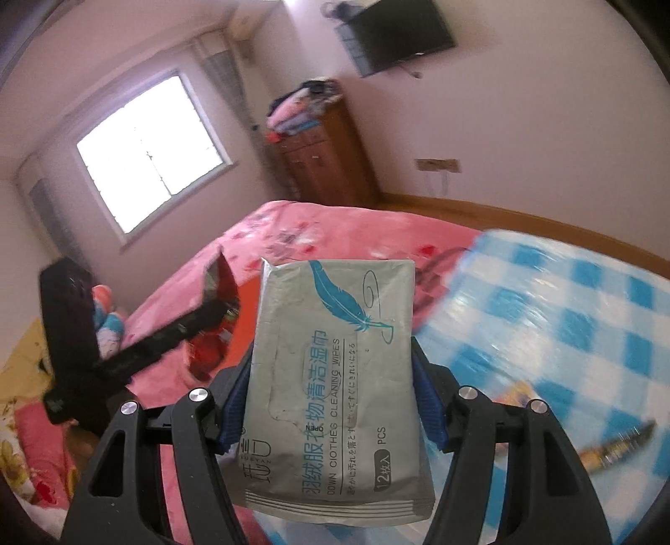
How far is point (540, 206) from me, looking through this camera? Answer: 107.0cm
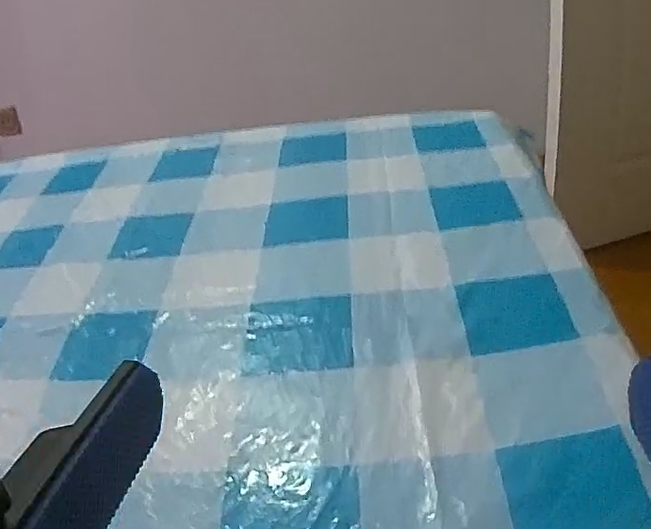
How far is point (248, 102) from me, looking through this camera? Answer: 152.0cm
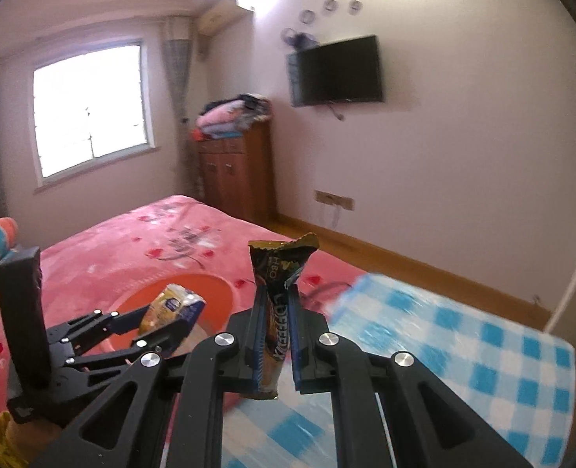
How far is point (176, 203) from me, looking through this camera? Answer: 151.7cm
